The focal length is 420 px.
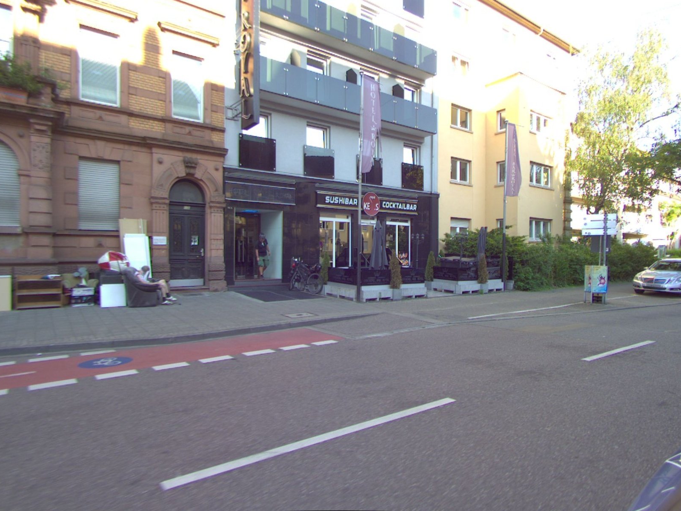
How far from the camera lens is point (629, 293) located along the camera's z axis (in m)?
16.9

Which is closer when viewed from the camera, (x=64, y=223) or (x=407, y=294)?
(x=64, y=223)

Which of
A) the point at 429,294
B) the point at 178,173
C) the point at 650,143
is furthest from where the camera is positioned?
the point at 650,143

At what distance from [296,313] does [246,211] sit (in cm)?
787

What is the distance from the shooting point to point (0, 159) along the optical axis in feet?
35.0

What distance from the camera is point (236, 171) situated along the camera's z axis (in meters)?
15.0

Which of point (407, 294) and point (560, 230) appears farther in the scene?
point (560, 230)

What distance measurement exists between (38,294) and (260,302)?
18.4 ft

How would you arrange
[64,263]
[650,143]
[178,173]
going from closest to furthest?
[64,263], [178,173], [650,143]

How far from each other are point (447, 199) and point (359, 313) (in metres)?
12.9

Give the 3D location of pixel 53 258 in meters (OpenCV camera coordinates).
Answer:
(-7.46, 0.07, 10.98)

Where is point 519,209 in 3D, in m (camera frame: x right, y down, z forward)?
(9.46, -2.35, 22.35)

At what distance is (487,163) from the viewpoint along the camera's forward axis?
23.9 metres

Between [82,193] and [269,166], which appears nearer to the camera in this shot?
[82,193]

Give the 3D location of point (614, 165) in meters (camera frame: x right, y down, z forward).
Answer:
(14.72, -4.65, 22.61)

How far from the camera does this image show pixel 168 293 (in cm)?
1189

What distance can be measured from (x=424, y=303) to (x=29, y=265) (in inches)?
425

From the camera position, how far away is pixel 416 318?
10.4m

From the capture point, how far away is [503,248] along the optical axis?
62.2 feet

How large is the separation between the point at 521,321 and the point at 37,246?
1223 centimetres

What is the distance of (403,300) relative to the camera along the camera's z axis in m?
13.4

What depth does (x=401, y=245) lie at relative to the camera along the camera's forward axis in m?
24.0

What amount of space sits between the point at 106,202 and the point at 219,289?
436cm
